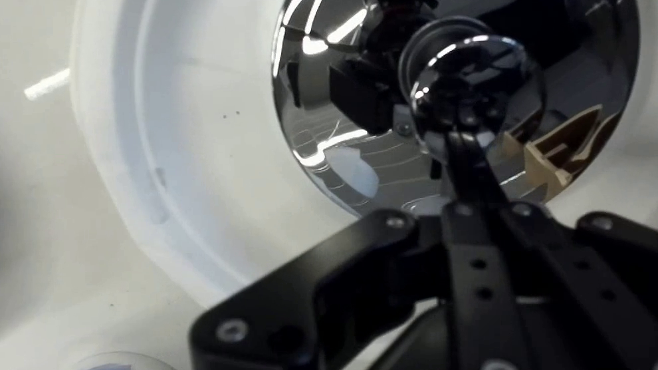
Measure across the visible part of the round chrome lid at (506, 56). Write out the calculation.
Real span ≈ 12.9 cm
Edge pixels: (273, 56), (637, 56)
Span in the image = 637 - 273 = 364 px
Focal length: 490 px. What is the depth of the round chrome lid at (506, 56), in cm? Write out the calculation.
Depth = focal length * real span / span in the image = 490 * 12.9 / 364 = 17.4 cm
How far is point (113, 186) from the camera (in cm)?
16.9
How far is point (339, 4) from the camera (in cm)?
16.2
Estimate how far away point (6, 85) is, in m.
0.172
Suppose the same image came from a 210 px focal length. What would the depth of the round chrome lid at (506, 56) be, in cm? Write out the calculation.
Depth = focal length * real span / span in the image = 210 * 12.9 / 364 = 7.4 cm
